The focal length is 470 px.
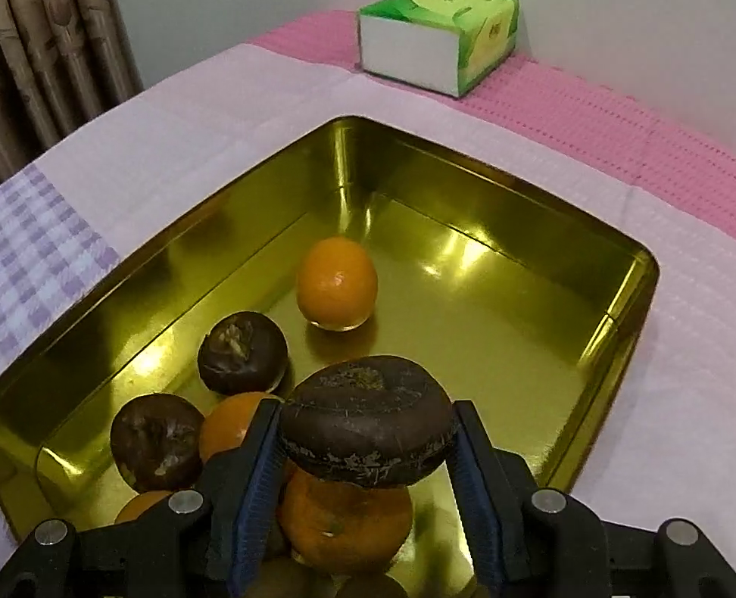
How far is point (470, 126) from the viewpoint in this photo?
0.313m

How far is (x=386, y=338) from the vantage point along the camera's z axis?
0.665 ft

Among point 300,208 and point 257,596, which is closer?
point 257,596

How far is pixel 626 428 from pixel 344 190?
191 mm

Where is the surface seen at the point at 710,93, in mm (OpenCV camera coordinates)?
(294, -174, 291)

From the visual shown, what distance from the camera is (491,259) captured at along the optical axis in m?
0.228

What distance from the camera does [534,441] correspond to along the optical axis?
0.560 feet

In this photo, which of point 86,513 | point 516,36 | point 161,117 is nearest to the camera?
point 86,513

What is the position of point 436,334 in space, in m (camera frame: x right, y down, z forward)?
(0.030, 0.016, 0.203)

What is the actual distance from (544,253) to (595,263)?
2.7 centimetres

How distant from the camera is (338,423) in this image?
3.86 inches

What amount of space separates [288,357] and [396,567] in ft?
0.320

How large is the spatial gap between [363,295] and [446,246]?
65mm

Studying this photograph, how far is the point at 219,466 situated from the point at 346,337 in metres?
0.118

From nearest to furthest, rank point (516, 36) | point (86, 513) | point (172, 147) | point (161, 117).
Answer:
point (86, 513) < point (172, 147) < point (161, 117) < point (516, 36)

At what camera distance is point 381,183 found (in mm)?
250

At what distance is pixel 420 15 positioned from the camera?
1.004 feet

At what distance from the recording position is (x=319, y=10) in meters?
0.488

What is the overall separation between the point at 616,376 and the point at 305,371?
0.401 ft

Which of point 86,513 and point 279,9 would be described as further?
point 279,9

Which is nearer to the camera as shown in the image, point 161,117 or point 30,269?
point 30,269

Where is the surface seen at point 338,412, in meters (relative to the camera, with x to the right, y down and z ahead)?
(-0.006, 0.025, 0.100)

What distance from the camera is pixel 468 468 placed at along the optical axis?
9.2 cm
